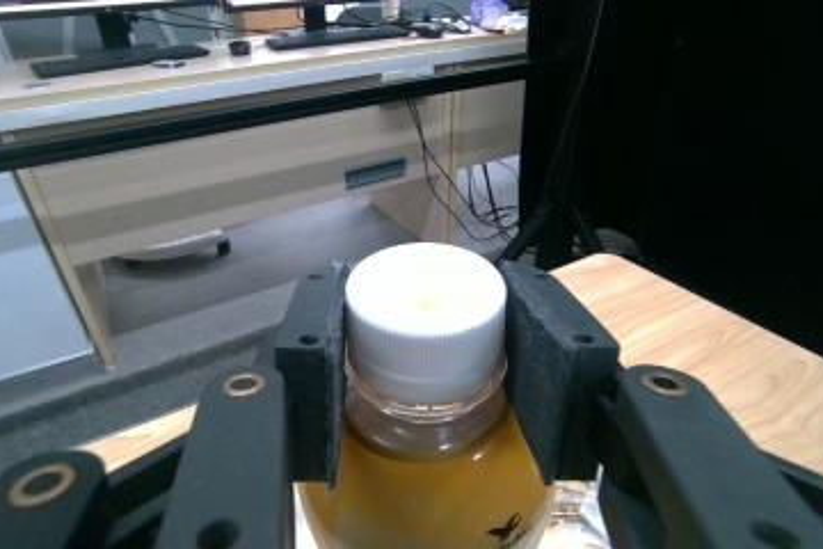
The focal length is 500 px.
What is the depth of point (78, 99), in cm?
106.9
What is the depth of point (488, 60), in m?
1.47
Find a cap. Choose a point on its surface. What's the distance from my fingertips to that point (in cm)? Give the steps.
Where the fingertips would meet: pixel (413, 307), depth ≈ 11.4 cm
Cap: pixel (426, 289), depth ≈ 9.0 cm
Forward = object depth - fingertip depth = 9.0 - 11.4 = -2.4 cm
Right of the fingertips ≈ 0.0 cm
Down from the fingertips ≈ -0.5 cm
Distance = sqrt(forward^2 + right^2 + down^2) = sqrt((-2.4)^2 + 0.0^2 + (-0.5)^2) = 2.5 cm
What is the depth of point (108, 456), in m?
0.41
